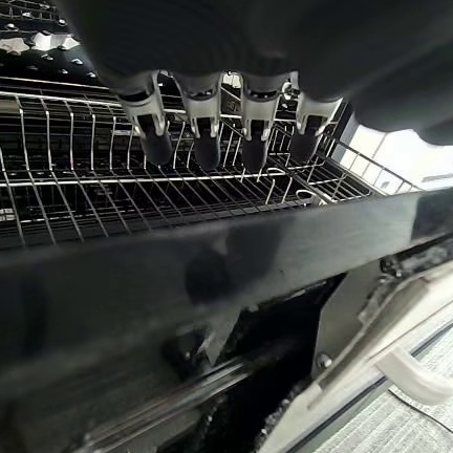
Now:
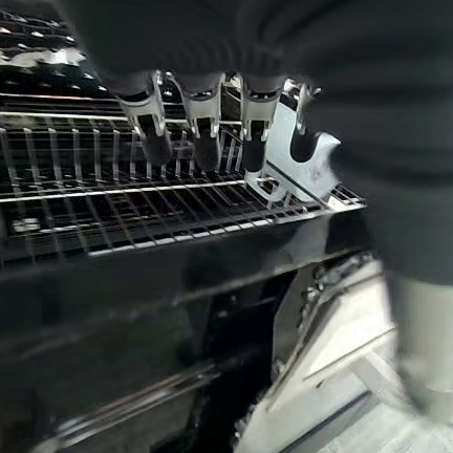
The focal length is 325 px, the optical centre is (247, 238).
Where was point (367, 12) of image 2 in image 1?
on the gripper
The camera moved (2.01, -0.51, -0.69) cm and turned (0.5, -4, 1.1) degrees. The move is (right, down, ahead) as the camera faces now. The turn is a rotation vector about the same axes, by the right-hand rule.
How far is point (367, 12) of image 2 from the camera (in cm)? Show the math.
Match in image 1: it moves with the camera, so can't triangulate
Estimated depth ~ 4.8 cm
